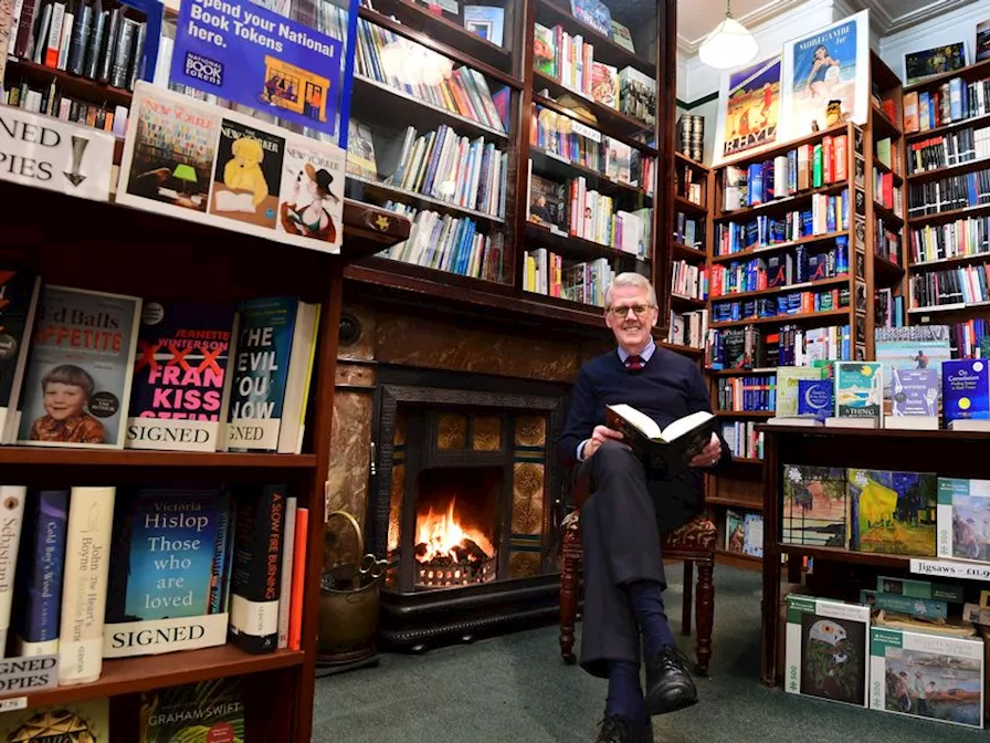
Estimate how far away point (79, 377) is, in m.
0.943
